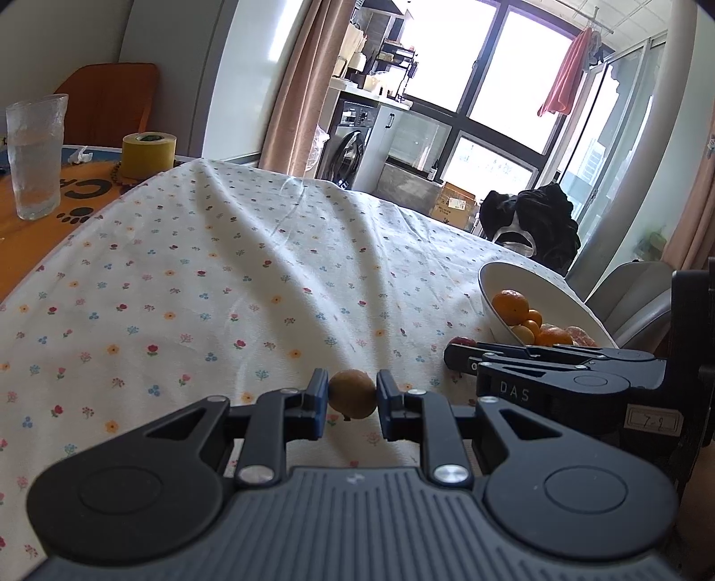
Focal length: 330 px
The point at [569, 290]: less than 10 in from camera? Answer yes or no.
No.
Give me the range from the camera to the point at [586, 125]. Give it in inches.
Roughly 62.0 in.
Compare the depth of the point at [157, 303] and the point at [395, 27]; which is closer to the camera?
The point at [157, 303].
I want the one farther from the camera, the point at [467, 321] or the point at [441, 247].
The point at [441, 247].
